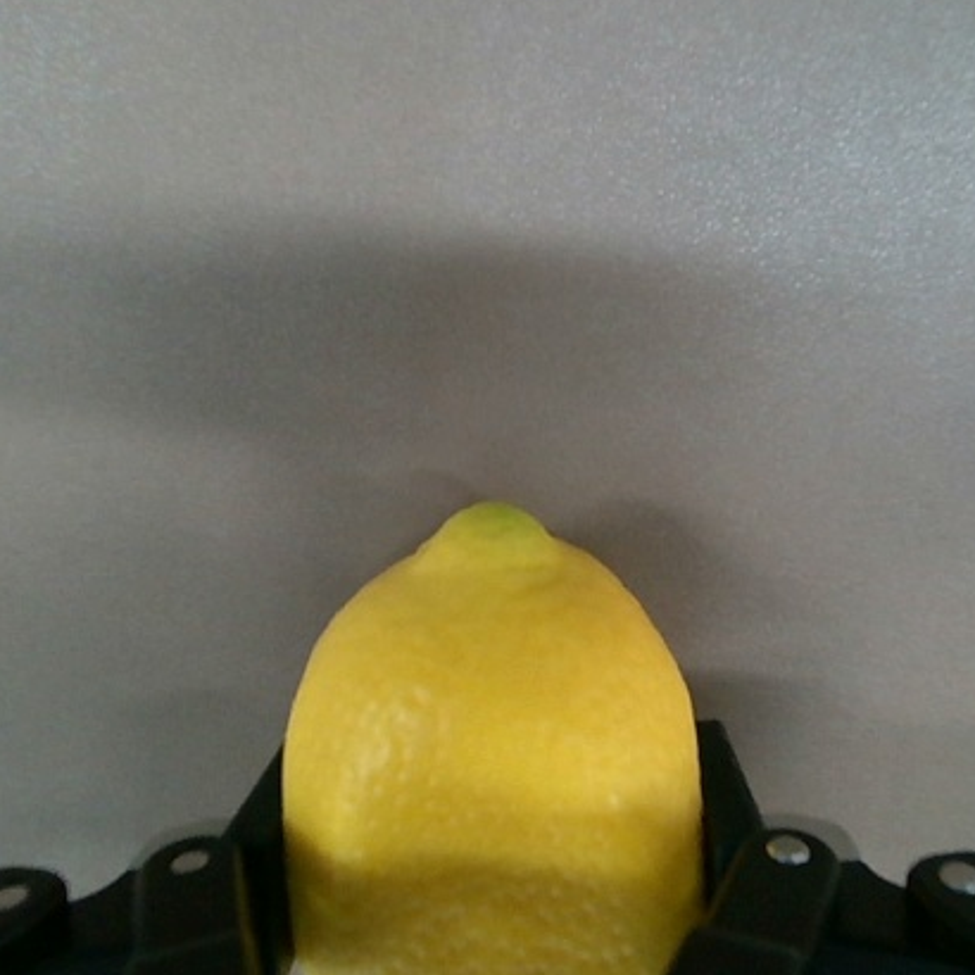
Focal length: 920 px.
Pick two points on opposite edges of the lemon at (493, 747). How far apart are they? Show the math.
True size ≈ 5.4 cm
Opposite edges: (286, 747), (695, 747)
Apparent size = 695 − 286 = 409 px
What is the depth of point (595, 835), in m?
0.109
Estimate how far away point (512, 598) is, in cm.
12.5
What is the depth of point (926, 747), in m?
0.166
